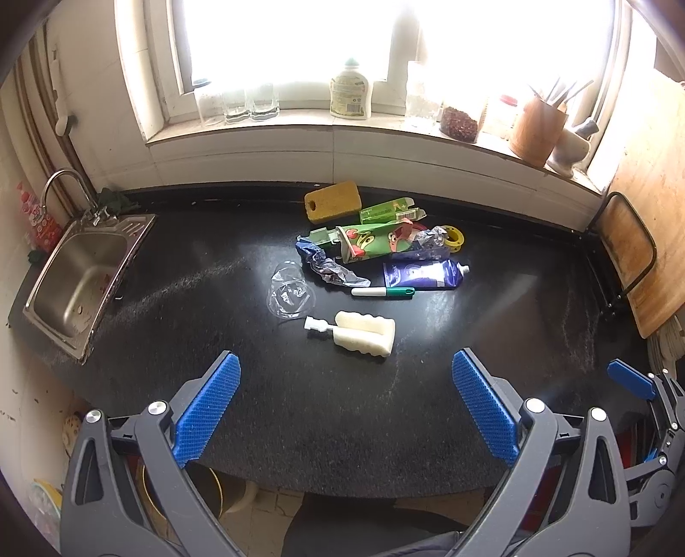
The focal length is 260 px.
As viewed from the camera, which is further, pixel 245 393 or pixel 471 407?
pixel 245 393

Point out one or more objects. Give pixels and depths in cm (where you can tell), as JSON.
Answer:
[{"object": "green cartoon carton", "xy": [373, 244], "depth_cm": 40.5}, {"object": "yellow tape roll", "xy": [453, 238], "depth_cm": 48.3}, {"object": "wooden utensil holder", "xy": [537, 129], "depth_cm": 32.8}, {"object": "crushed clear cup", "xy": [290, 297]}, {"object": "purple tube", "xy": [424, 275], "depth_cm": 42.1}, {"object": "soap bottle", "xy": [350, 92], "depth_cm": 37.6}]

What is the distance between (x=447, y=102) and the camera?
380 mm

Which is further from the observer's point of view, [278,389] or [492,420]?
[278,389]

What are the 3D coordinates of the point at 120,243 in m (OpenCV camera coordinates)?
(-0.544, -0.084, 0.463)

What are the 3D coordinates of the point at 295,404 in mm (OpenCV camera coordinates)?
(-63, 164, 309)

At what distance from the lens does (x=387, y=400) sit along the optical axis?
31.6 cm

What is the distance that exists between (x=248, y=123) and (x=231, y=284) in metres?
0.31

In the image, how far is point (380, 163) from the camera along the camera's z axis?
463 mm

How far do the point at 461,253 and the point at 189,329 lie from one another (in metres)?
0.50

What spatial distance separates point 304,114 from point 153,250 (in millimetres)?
422

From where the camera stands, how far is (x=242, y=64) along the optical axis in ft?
1.19

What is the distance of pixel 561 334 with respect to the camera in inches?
14.44

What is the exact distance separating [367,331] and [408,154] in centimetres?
32.7

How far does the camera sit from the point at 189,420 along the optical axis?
0.222 feet

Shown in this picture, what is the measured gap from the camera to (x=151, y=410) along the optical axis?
0.06m

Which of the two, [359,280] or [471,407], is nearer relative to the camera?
[471,407]

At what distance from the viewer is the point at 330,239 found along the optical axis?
1.493 feet
